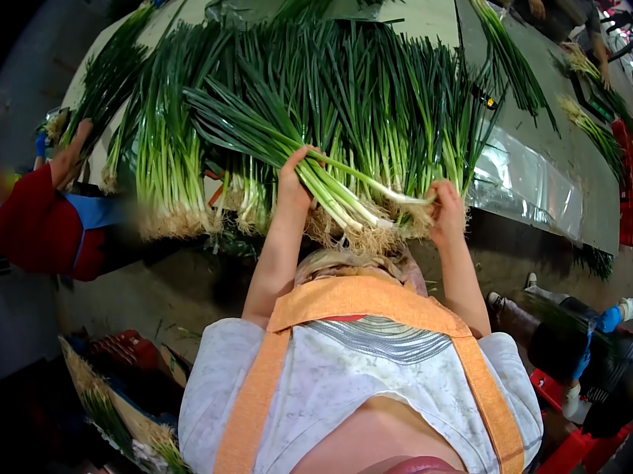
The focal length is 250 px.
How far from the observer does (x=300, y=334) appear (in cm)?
23.3

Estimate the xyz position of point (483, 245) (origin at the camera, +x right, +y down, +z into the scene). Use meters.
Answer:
(1.062, 0.055, 1.299)

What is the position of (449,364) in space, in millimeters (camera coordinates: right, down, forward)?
(132, 131, 197)

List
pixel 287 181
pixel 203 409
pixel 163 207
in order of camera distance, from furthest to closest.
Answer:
pixel 163 207 → pixel 287 181 → pixel 203 409

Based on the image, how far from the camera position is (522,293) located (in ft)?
2.710

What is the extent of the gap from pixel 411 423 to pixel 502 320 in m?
1.525

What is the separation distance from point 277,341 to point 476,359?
21.5cm

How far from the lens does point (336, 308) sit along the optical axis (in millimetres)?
248

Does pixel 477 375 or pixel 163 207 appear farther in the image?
pixel 163 207

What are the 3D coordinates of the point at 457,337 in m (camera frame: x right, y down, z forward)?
(0.152, 0.112, 0.219)

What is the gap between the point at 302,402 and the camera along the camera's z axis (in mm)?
174

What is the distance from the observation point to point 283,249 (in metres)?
0.401

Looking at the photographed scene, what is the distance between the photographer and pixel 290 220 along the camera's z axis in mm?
400

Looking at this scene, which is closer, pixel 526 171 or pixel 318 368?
pixel 318 368

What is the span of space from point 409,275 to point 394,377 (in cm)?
33.2

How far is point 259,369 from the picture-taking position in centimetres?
20.6

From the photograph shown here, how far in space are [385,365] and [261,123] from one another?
445 millimetres

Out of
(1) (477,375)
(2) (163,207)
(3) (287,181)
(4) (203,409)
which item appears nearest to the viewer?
(4) (203,409)

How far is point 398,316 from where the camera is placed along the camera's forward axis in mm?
242

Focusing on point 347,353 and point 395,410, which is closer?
point 395,410

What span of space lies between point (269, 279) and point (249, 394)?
0.224m

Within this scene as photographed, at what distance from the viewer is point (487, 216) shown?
1255 mm

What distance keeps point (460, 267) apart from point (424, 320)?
0.182 metres
